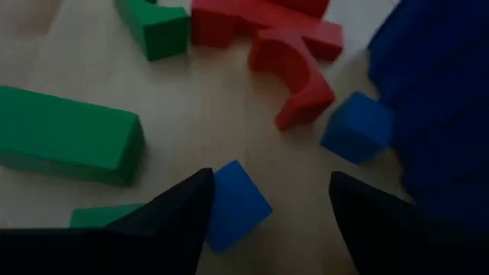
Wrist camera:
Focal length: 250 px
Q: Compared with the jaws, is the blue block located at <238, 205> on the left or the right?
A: Left, judging by the image.
